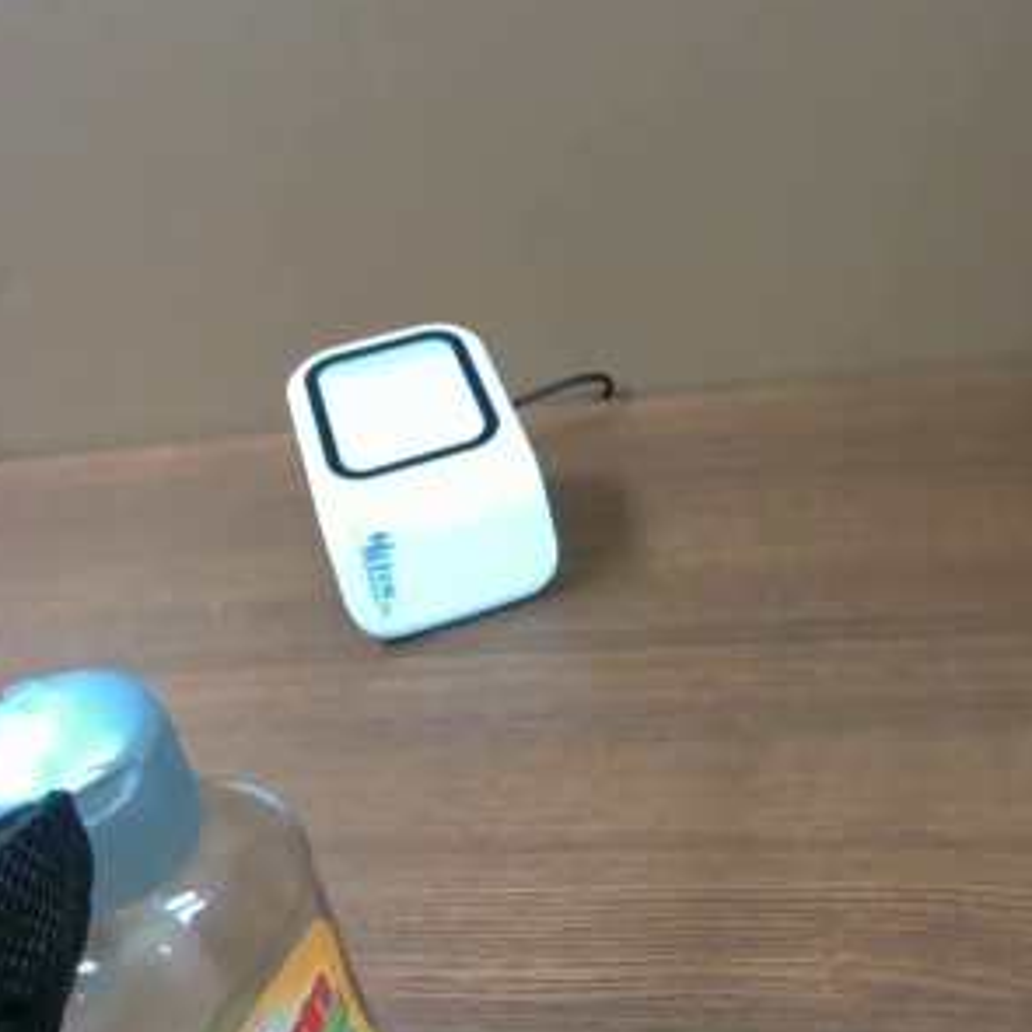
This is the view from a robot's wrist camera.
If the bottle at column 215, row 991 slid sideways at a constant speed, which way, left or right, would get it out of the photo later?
right
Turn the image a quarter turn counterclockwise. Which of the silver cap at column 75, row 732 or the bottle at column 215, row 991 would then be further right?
the bottle
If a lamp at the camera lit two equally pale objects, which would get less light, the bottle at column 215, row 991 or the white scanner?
the white scanner
